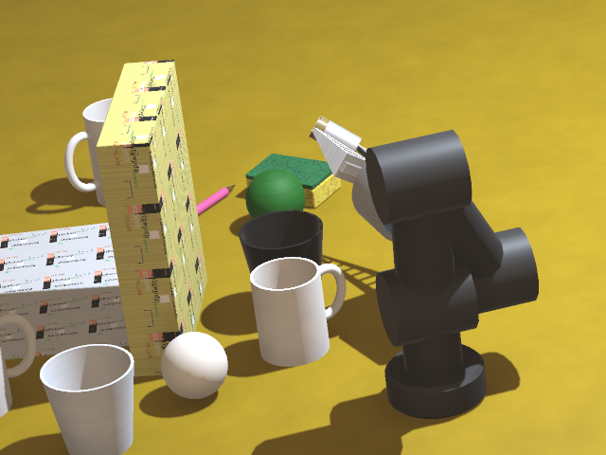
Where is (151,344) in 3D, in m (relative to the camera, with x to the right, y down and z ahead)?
(-0.153, 0.118, 2.671)

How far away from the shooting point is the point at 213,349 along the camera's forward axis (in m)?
2.609

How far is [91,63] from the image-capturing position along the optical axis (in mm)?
3450

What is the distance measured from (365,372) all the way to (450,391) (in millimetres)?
139

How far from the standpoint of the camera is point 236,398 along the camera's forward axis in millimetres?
2628

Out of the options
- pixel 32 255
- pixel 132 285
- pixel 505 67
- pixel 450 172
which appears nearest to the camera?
pixel 450 172

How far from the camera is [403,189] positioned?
2423mm

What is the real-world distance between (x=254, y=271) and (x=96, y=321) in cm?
22.1

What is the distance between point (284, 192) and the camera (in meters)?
2.914

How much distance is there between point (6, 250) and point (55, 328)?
210mm

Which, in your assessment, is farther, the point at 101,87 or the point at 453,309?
the point at 101,87

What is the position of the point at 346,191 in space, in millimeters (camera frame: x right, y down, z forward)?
(49, -42, 3020)

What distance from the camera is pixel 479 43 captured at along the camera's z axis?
3.357m

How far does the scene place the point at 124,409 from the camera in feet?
8.323

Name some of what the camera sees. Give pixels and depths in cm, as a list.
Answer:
- ball [194,365]: 259.6 cm

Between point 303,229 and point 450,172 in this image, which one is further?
point 303,229

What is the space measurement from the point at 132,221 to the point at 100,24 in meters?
1.001

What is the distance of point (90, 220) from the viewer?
303.0 cm
